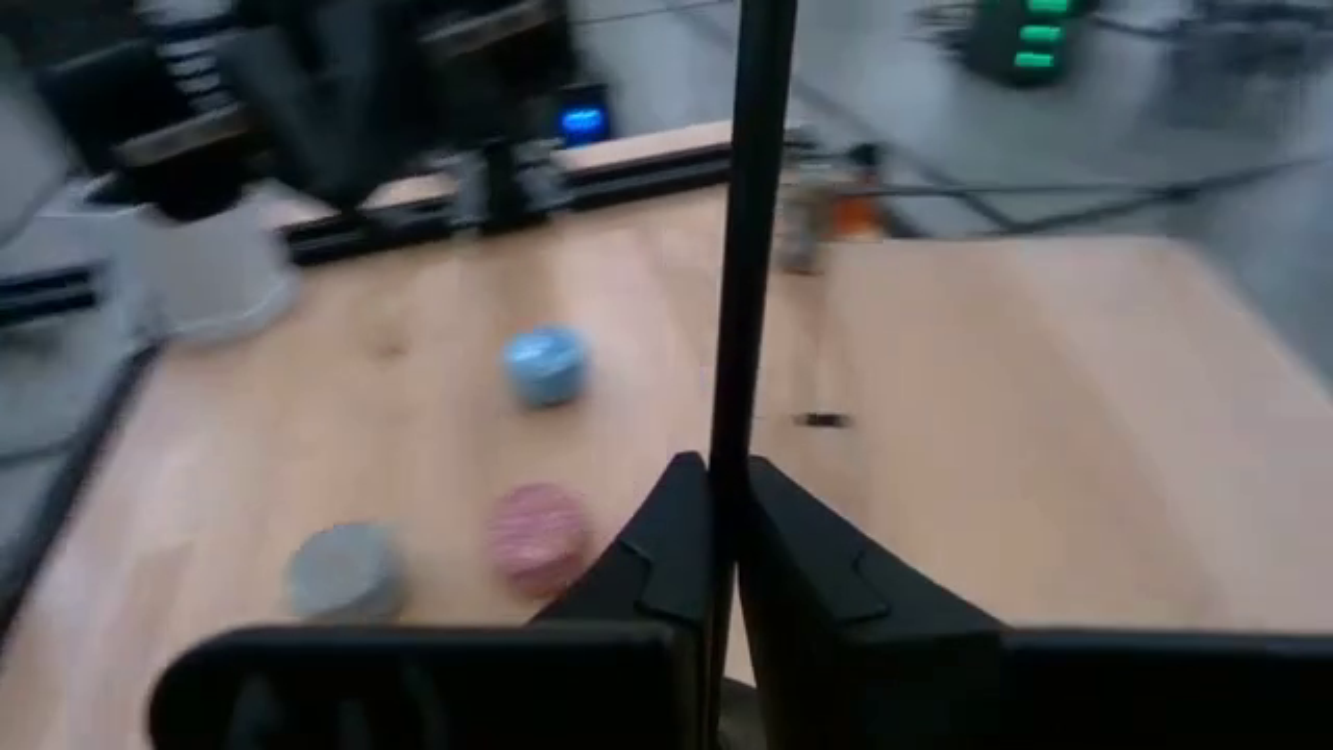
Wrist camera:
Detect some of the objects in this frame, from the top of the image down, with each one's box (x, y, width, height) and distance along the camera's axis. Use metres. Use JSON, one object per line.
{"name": "orange bottle", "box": [831, 144, 54, 94], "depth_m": 0.597}
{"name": "blue round container", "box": [504, 327, 83, 81], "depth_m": 0.509}
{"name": "pink round container", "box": [489, 483, 103, 115], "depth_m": 0.390}

